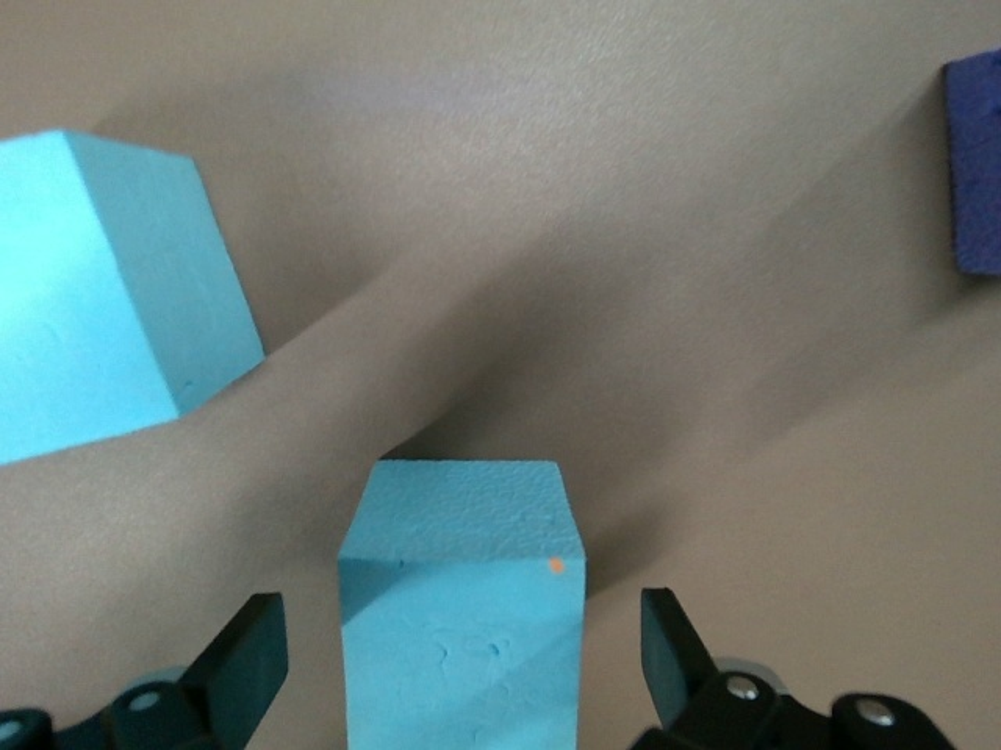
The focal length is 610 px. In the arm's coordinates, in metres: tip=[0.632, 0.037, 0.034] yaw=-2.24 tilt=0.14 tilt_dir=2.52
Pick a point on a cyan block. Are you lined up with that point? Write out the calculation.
Cyan block: pixel (460, 561)
Where the gripper would land: (464, 597)
Gap right in the picture ≈ 0.001 m
Gap up in the picture ≈ 0.021 m
Picture right, in the arm's axes = (cos(yaw), sin(yaw)) = (cos(-2.24), sin(-2.24)) = (-0.620, -0.784)
Picture up, in the arm's axes = (-sin(yaw), cos(yaw)) = (0.784, -0.620)
Move = gap right × picture right + gap up × picture up = 0.001 × (-0.620, -0.784) + 0.021 × (0.784, -0.620) = (0.016, -0.014) m
New position = tip + move = (0.632, 0.037) + (0.016, -0.014) = (0.648, 0.023) m
Distance to move = √(0.016² + (-0.014)²) = 0.021 m
Lined up (within 0.02 m)? 0.021 ≥ 0.02, so no
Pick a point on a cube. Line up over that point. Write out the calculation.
Cube: pixel (975, 77)
Where the gripper would land: (464, 597)
Gap right in the picture ≈ 0.140 m
Gap up in the picture ≈ 0.135 m
Picture right, in the arm's axes = (cos(yaw), sin(yaw)) = (cos(-2.24), sin(-2.24)) = (-0.620, -0.784)
Picture up, in the arm's axes = (-sin(yaw), cos(yaw)) = (0.784, -0.620)
Move = gap right × picture right + gap up × picture up = 0.140 × (-0.620, -0.784) + 0.135 × (0.784, -0.620) = (0.019, -0.193) m
New position = tip + move = (0.632, 0.037) + (0.019, -0.193) = (0.651, -0.156) m
Distance to move = √(0.019² + (-0.193)²) = 0.194 m
Lined up before the move (within 0.02 m)? 0.194 ≥ 0.02, so no
